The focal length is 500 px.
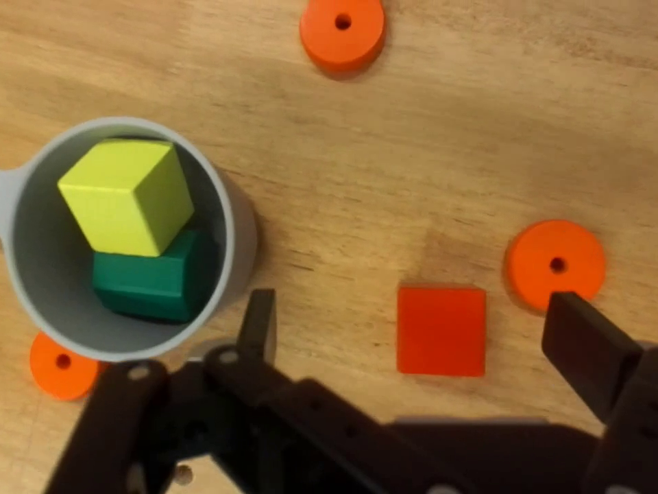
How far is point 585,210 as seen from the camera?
211mm

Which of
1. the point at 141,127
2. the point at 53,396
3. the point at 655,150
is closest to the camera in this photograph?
the point at 141,127

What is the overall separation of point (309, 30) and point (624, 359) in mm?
171

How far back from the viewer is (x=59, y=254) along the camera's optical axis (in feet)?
0.666

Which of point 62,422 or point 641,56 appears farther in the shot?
point 62,422

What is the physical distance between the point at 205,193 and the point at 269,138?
0.039 meters

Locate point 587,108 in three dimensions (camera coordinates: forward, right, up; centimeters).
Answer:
(21.1, 10.6, 5.7)

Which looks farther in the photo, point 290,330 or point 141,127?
point 290,330

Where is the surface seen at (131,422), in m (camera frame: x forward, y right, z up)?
(0.091, -0.036, -0.032)

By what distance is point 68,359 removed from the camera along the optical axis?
0.767 feet

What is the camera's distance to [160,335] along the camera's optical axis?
0.649 feet

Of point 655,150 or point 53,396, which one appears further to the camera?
point 53,396

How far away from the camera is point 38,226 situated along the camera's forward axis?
0.193m

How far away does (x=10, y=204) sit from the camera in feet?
0.595

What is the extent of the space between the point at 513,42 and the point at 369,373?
15.5 centimetres

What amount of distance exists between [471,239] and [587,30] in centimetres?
9.8

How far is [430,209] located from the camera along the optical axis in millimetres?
219

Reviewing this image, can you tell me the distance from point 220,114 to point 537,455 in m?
0.194

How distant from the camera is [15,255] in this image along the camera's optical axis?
183 millimetres

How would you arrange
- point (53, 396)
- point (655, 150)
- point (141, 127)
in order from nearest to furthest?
point (141, 127) → point (655, 150) → point (53, 396)

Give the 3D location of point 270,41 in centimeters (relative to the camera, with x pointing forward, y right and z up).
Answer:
(22.9, -2.7, 9.3)

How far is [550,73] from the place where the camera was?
0.213m
